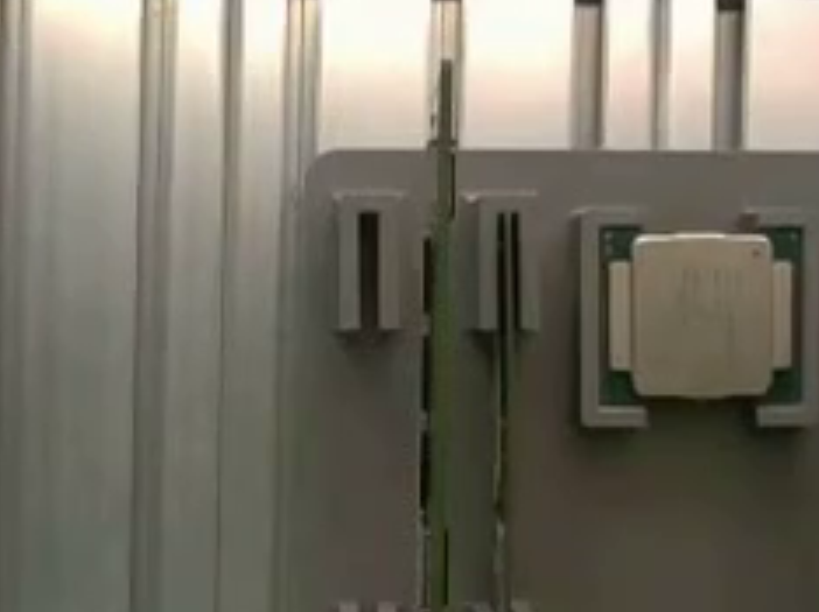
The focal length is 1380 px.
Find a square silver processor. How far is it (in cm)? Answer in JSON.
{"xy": [705, 292], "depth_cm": 36.6}
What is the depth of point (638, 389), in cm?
36.6
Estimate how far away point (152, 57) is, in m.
0.386
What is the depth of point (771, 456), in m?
0.381
